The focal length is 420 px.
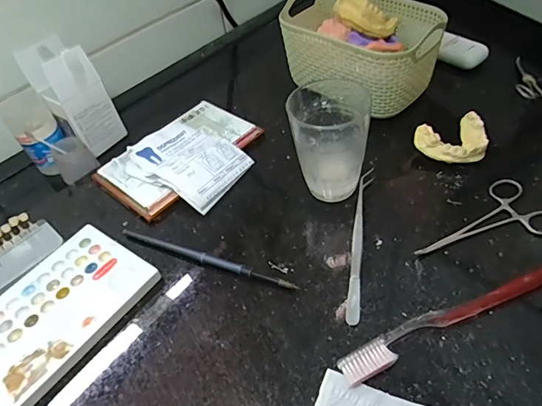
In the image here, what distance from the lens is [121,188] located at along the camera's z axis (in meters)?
0.419

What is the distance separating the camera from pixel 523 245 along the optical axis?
1.074 ft

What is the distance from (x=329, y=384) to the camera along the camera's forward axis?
279 mm

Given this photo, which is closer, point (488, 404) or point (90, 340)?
point (488, 404)

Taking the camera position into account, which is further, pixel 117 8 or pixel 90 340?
pixel 117 8

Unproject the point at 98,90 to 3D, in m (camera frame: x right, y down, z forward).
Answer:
(-0.186, -0.122, 0.476)

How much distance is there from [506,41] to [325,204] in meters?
0.434

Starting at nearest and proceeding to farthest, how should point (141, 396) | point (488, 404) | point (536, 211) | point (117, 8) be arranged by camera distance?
point (488, 404) → point (141, 396) → point (536, 211) → point (117, 8)

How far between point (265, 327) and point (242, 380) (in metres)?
0.040

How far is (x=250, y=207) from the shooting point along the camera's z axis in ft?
1.298

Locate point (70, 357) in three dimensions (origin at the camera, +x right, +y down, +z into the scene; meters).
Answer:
(-0.142, 0.110, 0.313)

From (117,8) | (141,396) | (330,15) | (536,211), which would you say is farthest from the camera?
(117,8)

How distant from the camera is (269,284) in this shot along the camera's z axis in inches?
13.23

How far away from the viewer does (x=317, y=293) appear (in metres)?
0.326

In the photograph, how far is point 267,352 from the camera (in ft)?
0.986

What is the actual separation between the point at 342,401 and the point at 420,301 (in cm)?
9.3

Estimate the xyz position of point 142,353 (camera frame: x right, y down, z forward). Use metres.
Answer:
(-0.093, 0.109, 0.315)

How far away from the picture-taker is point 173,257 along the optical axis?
1.210ft

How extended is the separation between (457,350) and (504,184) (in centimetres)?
16.8

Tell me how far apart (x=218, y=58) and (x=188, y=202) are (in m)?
0.342

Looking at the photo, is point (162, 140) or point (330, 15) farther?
point (330, 15)

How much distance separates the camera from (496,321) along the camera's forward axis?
0.948ft

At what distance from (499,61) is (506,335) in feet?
1.344
